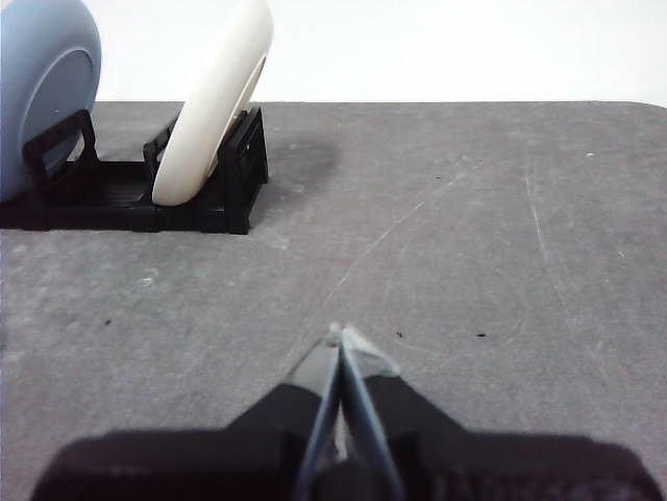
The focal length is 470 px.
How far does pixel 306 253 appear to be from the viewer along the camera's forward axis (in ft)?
1.270

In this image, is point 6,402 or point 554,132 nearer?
point 6,402

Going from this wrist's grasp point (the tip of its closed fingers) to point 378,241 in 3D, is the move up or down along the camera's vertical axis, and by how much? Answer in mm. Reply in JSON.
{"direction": "up", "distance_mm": 32}

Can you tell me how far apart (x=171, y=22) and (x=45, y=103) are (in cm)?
38.0

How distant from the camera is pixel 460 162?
0.539m

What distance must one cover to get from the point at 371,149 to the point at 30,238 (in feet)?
1.198

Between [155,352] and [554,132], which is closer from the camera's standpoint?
[155,352]

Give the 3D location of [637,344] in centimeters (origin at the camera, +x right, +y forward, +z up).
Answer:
(18.4, 29.5, -6.0)

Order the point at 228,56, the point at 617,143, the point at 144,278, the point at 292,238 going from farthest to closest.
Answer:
the point at 617,143 > the point at 292,238 > the point at 144,278 > the point at 228,56

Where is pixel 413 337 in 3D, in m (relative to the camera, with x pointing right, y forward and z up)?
(0.046, 0.304, -0.057)

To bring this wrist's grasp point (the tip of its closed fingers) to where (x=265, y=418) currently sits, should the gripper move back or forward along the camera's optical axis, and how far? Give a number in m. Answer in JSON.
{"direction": "back", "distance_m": 0.052}

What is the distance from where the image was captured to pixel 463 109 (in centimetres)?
70.2

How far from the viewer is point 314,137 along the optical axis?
615 millimetres

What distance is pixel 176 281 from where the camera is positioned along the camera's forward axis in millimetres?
357

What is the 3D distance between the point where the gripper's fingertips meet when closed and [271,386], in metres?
0.153

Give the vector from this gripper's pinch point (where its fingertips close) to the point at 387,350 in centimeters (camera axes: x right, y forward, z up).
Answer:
(2.8, 16.0, -3.7)

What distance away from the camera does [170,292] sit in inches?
13.60

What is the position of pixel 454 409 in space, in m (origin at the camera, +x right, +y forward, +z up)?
(0.062, 0.257, -0.088)

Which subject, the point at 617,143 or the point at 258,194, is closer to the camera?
the point at 258,194

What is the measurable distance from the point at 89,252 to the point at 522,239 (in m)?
0.362

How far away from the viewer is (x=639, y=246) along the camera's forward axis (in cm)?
38.5

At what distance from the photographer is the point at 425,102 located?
2.419 feet

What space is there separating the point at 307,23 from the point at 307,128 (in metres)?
0.174

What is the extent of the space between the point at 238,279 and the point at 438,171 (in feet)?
0.876

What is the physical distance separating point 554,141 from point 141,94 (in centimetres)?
62.4

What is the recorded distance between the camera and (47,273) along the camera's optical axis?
14.37 inches

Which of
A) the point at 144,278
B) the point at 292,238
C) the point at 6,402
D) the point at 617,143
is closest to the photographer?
the point at 6,402
